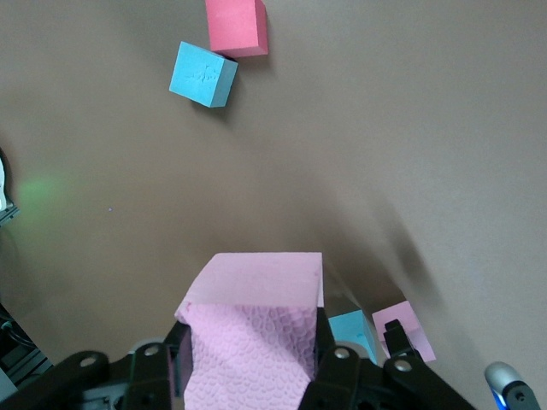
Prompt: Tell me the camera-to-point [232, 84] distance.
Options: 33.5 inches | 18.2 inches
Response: 18.2 inches

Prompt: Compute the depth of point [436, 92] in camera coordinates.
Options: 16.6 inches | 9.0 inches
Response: 16.6 inches

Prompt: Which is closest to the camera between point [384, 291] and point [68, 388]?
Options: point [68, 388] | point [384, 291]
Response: point [68, 388]

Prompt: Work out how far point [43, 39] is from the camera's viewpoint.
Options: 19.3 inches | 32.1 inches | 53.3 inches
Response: 19.3 inches

